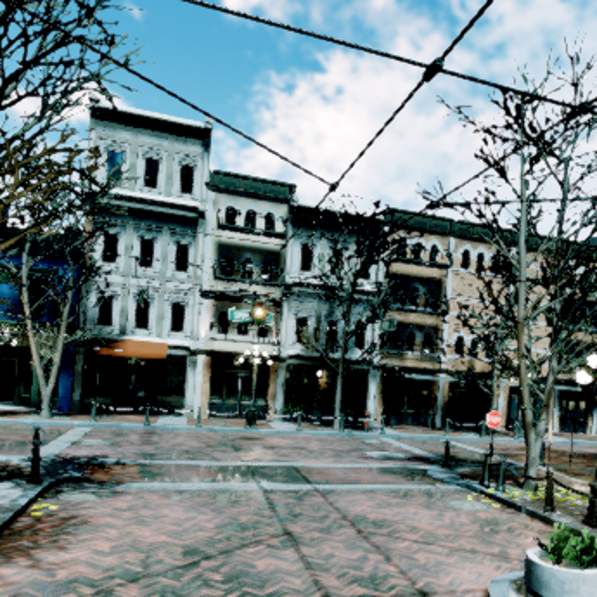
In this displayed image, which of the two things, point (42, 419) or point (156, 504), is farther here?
point (42, 419)

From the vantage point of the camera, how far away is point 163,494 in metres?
11.8

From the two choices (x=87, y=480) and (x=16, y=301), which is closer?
(x=87, y=480)

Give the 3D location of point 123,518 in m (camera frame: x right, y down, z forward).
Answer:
(-3.04, 3.93, 9.80)

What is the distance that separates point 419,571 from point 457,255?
26.3 meters

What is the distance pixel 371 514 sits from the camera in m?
10.6

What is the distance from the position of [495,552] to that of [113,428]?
1786cm

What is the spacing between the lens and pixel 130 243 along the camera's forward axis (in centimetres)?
2874

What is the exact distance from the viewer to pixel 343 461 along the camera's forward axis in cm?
1731

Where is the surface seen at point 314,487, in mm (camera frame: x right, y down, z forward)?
(401, 4648, 13047)

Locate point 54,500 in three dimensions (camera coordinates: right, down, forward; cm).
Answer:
(-459, 395, 1086)

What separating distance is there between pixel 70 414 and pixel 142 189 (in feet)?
36.3

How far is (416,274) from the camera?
31176mm

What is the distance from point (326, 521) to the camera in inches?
393

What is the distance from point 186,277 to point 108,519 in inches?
795

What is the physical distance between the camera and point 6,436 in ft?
61.8

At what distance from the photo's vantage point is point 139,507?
1055 cm

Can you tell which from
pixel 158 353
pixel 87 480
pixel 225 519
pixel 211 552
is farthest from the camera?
pixel 158 353

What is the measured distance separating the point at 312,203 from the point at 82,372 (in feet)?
45.6

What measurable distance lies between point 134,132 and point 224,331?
10.1 meters

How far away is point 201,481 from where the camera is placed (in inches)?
517

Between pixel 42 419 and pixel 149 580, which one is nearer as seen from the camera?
pixel 149 580

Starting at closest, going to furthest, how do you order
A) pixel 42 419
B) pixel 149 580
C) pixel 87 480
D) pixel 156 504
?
pixel 149 580 → pixel 156 504 → pixel 87 480 → pixel 42 419
